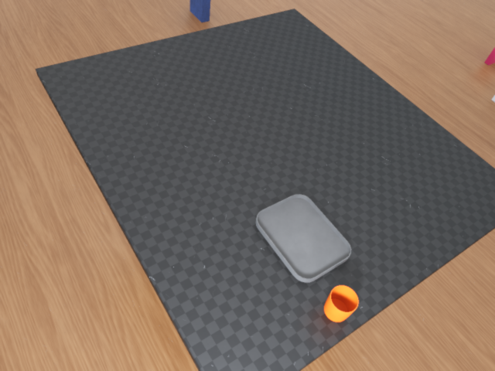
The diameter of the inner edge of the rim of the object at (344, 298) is 5.9 centimetres.
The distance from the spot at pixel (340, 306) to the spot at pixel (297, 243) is 18.2 centimetres.
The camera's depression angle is 51 degrees.
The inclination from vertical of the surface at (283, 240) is 90 degrees.
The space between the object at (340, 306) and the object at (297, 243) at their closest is 5.3 centimetres.
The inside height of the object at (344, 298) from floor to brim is 6.1 centimetres.
